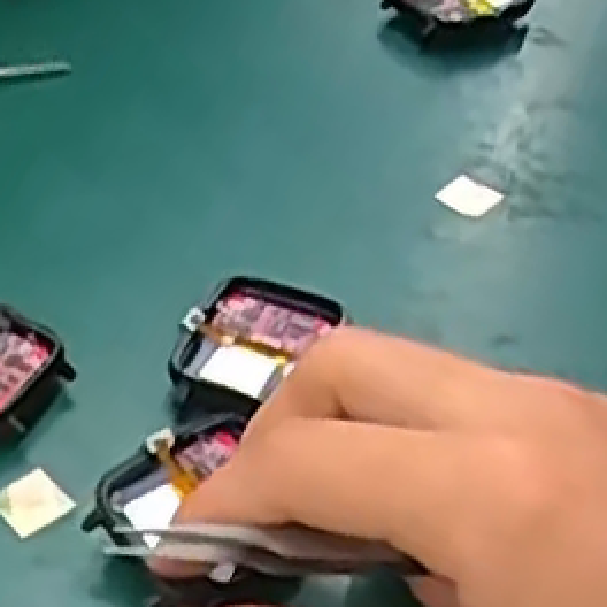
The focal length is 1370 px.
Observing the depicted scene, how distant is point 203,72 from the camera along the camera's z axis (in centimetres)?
45.7

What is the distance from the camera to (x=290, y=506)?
255mm

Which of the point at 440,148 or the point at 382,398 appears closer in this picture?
the point at 382,398

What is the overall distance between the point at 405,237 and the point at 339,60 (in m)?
0.100

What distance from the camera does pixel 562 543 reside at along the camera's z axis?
0.236 m

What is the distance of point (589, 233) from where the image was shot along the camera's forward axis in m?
0.399

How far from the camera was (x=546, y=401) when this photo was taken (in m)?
0.253

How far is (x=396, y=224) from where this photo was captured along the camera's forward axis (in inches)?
15.51

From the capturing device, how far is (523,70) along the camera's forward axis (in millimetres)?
469

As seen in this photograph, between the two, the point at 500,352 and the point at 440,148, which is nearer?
the point at 500,352

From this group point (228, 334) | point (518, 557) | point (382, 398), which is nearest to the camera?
point (518, 557)

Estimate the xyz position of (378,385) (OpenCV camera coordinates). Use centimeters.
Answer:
(1.5, 1.6, 27.1)

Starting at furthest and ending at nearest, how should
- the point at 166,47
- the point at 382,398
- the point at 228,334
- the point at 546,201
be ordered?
the point at 166,47, the point at 546,201, the point at 228,334, the point at 382,398

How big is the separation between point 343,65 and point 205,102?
0.049m

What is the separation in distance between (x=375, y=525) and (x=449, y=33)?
10.19 inches

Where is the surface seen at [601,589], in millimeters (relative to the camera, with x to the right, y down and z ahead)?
(51, 49, 234)

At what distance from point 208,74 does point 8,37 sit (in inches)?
2.60

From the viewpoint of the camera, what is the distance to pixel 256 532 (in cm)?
25.9

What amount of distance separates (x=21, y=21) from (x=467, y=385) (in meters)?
0.257

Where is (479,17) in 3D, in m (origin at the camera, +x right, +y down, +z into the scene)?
(0.059, -0.096, 0.473)

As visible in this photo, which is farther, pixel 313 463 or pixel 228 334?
pixel 228 334

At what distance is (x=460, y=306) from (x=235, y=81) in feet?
0.419

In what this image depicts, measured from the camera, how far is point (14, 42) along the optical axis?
1.477 feet
